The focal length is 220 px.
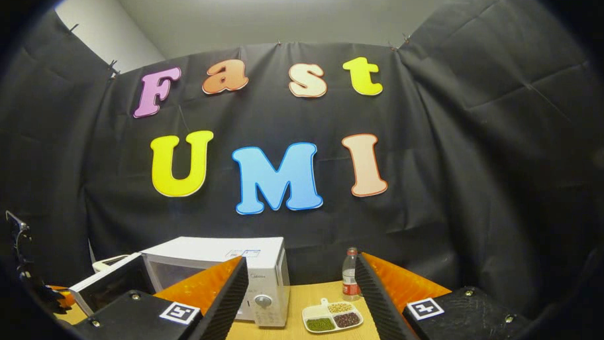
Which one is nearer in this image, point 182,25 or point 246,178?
point 246,178

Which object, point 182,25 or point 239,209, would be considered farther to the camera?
point 182,25

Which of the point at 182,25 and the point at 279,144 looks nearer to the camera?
the point at 279,144

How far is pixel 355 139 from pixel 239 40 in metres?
1.922

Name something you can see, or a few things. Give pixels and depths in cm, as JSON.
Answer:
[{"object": "small divided dish", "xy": [332, 317], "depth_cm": 44.9}, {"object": "microwave oven", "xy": [217, 258], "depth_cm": 47.5}, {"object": "bottle", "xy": [349, 271], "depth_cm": 57.3}]

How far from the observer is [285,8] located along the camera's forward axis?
1.440m

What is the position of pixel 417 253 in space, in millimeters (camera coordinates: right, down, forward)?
(517, 421, 782)

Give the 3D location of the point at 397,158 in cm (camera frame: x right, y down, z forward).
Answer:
(43.1, -5.8, 89.4)

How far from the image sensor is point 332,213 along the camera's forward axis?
84.4cm

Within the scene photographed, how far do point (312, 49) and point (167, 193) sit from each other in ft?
3.585

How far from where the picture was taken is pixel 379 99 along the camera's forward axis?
0.947 m

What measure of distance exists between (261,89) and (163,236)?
888 mm

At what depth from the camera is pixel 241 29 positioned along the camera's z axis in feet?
5.489

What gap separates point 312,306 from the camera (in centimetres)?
52.9

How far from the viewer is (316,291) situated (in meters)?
0.654

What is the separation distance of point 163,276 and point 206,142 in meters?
0.631

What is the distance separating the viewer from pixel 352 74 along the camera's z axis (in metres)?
0.960

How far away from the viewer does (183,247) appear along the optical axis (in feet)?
1.872
